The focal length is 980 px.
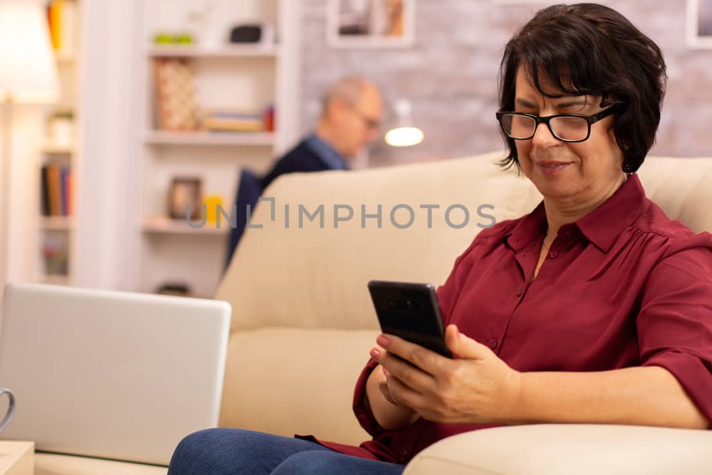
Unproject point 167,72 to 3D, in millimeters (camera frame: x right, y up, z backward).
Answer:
(-864, 755, -4433)

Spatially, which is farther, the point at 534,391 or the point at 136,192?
the point at 136,192

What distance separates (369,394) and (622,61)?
0.58 meters

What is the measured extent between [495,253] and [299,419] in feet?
2.03

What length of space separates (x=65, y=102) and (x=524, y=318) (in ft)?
11.9

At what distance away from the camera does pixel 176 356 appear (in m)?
1.68

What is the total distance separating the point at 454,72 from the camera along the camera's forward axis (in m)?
4.32

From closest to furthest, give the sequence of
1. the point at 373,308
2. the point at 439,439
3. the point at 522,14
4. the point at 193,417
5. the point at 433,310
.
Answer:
1. the point at 433,310
2. the point at 439,439
3. the point at 193,417
4. the point at 373,308
5. the point at 522,14

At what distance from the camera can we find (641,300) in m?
1.23

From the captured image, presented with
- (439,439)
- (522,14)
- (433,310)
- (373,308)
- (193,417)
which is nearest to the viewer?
(433,310)

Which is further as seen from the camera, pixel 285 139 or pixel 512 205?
pixel 285 139

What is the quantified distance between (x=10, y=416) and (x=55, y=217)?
3.16 metres

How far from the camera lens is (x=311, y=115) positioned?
446cm

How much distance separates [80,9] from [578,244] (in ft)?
11.6

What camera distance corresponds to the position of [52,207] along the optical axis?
4.38m

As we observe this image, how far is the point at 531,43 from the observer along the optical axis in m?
1.33

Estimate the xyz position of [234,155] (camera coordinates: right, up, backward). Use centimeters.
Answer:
(-57, 38, -454)

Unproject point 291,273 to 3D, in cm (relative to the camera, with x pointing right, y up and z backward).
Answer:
(-14, -8, -209)

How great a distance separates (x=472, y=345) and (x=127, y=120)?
143 inches

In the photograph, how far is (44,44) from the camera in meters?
4.03

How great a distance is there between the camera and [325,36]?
4.42 metres

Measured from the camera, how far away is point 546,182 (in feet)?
4.41
